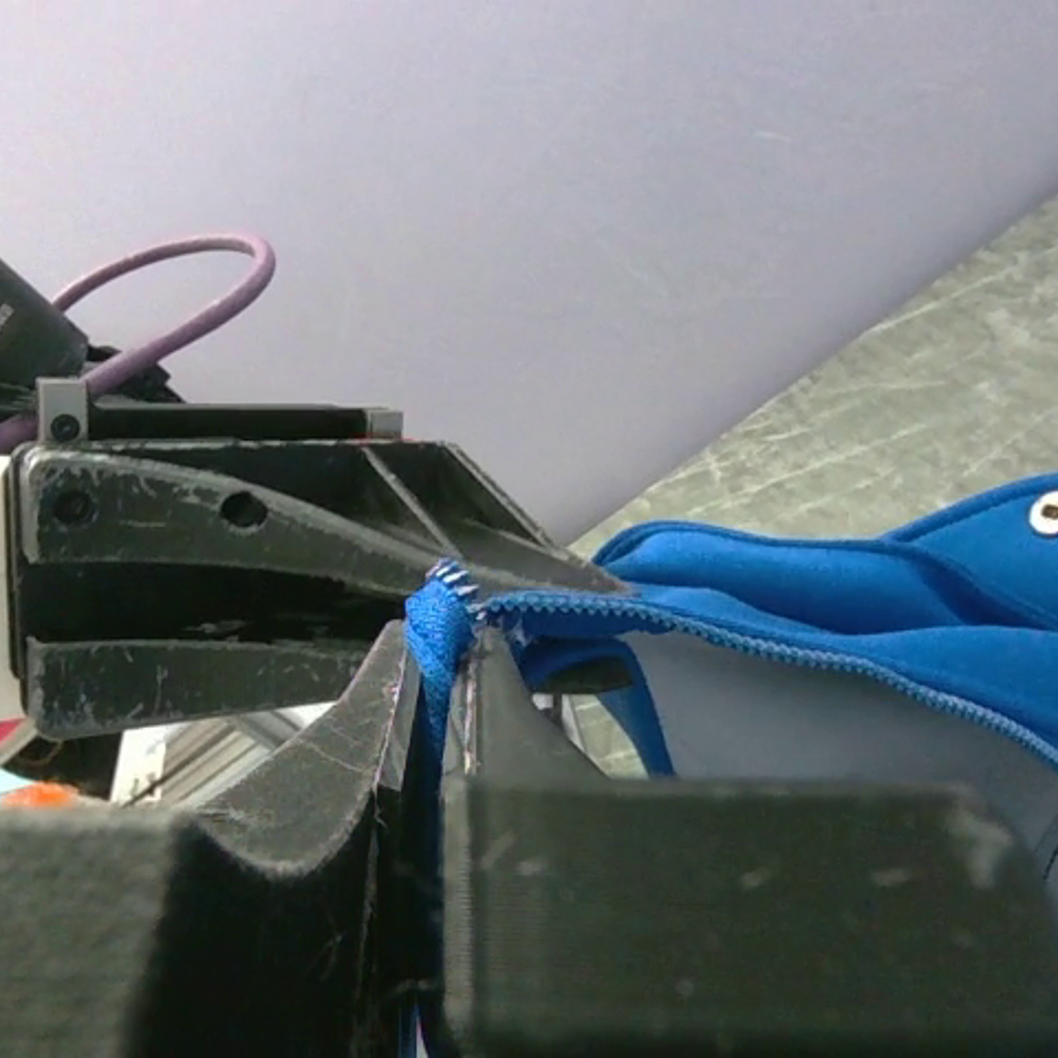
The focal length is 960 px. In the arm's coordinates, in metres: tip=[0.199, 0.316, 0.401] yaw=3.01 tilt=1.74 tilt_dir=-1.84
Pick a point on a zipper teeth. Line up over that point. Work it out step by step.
Zipper teeth: pixel (523, 605)
Spot straight below the gripper: below the image
Gap right in the image ≈ 0.001 m
Gap up in the image ≈ 0.022 m
Image right, in the arm's axes = (cos(yaw), sin(yaw)) = (cos(3.01), sin(3.01)) = (-0.991, 0.131)
Image up, in the arm's axes = (-sin(yaw), cos(yaw)) = (-0.131, -0.991)
Move = gap right × image right + gap up × image up = 0.001 × (-0.991, 0.131) + 0.022 × (-0.131, -0.991) = (-0.004, -0.022) m
Target = tip + move = (0.199, 0.316) + (-0.004, -0.022) = (0.195, 0.294) m
Length of the move = √((-0.004)² + (-0.022)²) = 0.022 m
Lined up already (within 0.02 m)? 0.022 ≥ 0.02, so no
